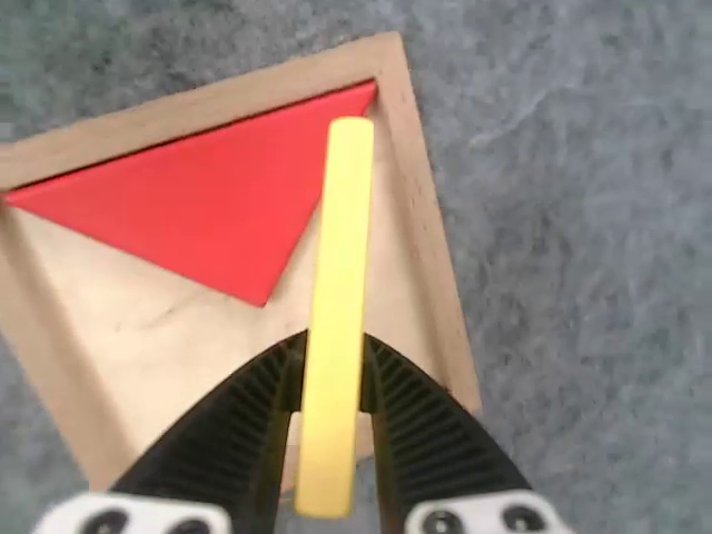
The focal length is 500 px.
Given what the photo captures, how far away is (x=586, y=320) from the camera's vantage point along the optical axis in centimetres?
19.9

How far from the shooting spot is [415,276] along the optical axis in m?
0.171

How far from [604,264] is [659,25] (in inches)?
3.36

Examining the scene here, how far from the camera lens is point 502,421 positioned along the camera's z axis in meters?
0.201

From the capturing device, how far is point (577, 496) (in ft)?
0.730

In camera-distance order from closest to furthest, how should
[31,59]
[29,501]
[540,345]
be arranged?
[31,59], [29,501], [540,345]

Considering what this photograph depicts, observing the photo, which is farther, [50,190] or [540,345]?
[540,345]

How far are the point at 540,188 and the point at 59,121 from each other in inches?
5.93

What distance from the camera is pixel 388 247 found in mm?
167

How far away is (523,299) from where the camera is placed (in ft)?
0.619

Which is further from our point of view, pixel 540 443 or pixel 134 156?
pixel 540 443

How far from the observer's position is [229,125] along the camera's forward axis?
0.469ft

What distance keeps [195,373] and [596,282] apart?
0.150 metres

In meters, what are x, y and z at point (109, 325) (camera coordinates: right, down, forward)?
(-0.071, 0.019, 0.149)

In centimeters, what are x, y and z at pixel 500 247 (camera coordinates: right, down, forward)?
(5.3, -0.5, 18.0)

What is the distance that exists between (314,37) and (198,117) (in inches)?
1.60

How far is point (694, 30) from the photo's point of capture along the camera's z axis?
0.581ft
